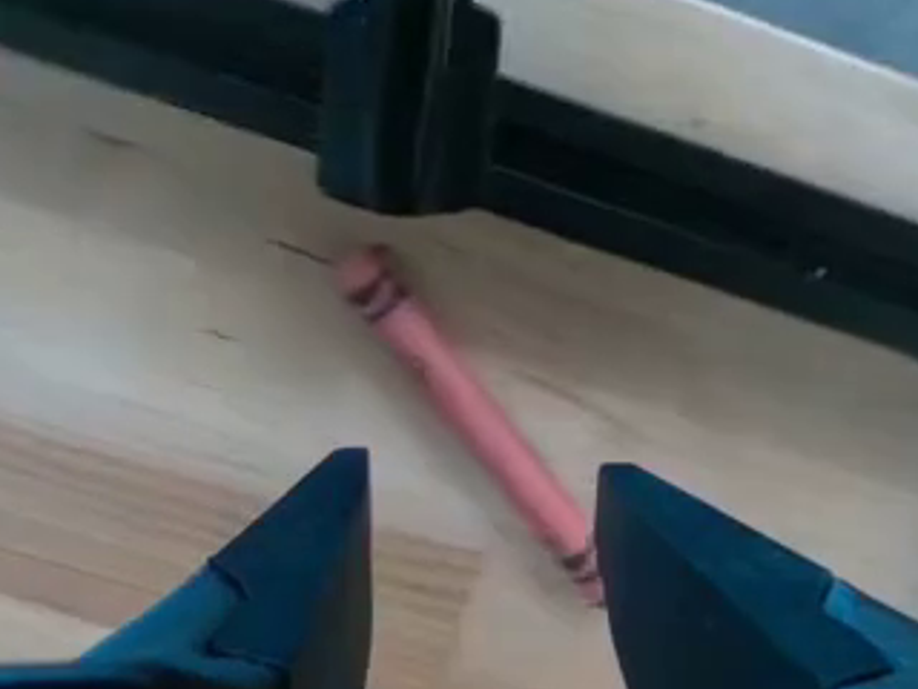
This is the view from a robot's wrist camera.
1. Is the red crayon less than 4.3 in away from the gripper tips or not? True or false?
True.
